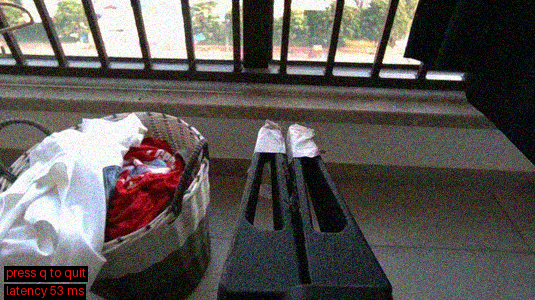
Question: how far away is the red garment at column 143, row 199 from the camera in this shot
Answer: 20.7 inches

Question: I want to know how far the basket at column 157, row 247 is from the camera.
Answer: 21.5 inches

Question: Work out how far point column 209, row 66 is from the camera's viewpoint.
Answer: 37.7 inches

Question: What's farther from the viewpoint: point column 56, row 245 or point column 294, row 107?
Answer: point column 294, row 107

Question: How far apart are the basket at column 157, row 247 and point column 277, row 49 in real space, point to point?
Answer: 26.3 inches

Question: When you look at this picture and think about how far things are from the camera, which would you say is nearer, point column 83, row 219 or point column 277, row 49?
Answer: point column 83, row 219

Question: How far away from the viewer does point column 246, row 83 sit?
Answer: 37.6 inches

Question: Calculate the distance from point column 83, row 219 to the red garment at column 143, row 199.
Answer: 3.7 inches

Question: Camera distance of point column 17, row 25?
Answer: 35.3 inches

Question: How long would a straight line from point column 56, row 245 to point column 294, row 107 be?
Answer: 26.5 inches

